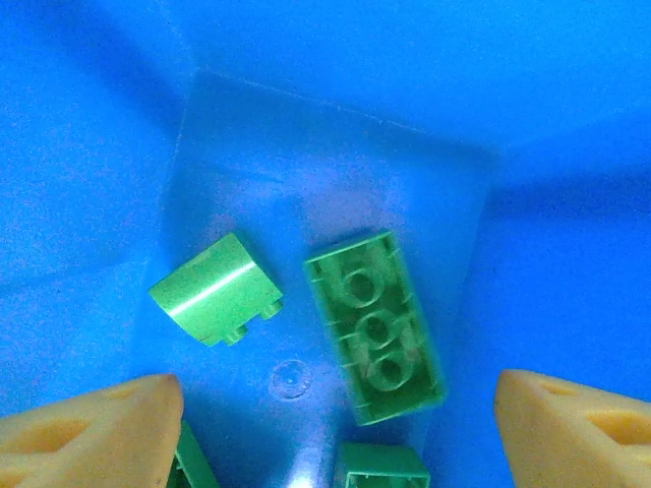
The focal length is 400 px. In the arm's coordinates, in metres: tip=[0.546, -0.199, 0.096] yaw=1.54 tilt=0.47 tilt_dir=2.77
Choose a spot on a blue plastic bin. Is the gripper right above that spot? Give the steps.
Blue plastic bin: at (336, 61)
Where the gripper would land: (308, 331)
Error right in the picture ≈ 0.004 m
Error up in the picture ≈ 0.088 m
Picture right, in the arm's axes = (cos(yaw), sin(yaw)) = (cos(1.54), sin(1.54)) = (0.031, 1.000)
Picture up, in the arm's axes = (-sin(yaw), cos(yaw)) = (-1.000, 0.031)
Move = error right × picture right + error up × picture up = 0.004 × (0.031, 1.000) + 0.088 × (-1.000, 0.031) = (-0.088, 0.007) m
New position = tip + move = (0.546, -0.199) + (-0.088, 0.007) = (0.458, -0.192) m
Distance to move = √((-0.088)² + 0.007²) = 0.088 m
Lined up (within 0.02 m)? 0.088 ≥ 0.02, so no
